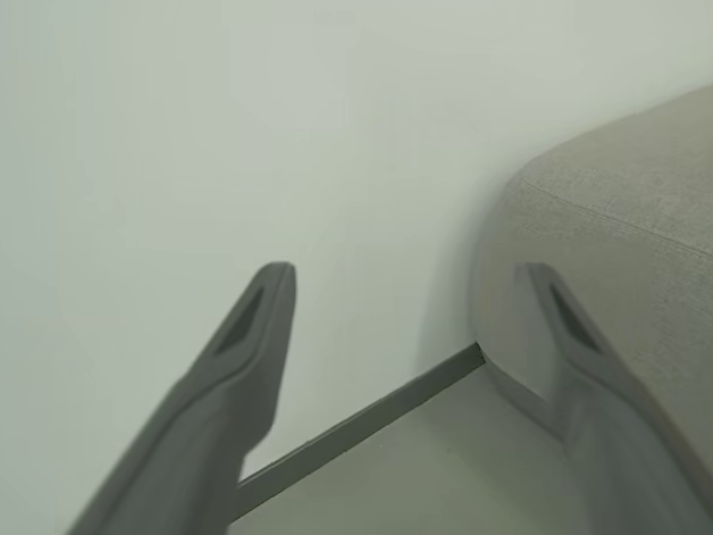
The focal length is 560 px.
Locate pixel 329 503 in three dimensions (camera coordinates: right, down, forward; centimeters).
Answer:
(-2.7, 25.7, 64.6)

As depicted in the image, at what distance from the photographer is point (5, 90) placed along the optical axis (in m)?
0.347

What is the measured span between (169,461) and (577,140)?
24.01 inches

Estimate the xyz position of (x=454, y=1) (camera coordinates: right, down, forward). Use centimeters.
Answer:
(9.0, -24.7, 48.6)

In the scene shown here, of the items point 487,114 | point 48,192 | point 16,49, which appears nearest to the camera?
point 16,49

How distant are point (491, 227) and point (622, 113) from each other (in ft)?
0.975

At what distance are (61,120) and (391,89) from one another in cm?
26.4

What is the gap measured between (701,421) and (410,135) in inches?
13.81

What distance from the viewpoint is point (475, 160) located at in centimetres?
59.5

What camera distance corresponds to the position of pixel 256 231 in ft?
1.609

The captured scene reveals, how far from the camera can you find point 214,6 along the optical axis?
1.262 feet

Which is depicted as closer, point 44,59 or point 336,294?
point 44,59

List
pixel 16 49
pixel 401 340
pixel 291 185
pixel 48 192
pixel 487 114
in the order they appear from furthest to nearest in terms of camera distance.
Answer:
pixel 401 340, pixel 487 114, pixel 291 185, pixel 48 192, pixel 16 49

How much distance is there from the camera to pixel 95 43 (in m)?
0.360

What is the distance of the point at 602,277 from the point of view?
0.469 metres

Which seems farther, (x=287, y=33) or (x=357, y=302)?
(x=357, y=302)

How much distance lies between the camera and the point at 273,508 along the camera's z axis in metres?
0.647

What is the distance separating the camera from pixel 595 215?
1.559 ft

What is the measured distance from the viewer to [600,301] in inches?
18.69

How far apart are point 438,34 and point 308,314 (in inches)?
11.75

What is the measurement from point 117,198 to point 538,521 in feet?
1.689

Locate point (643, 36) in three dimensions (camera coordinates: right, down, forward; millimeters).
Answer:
(372, -298, 656)

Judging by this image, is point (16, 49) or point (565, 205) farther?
point (565, 205)
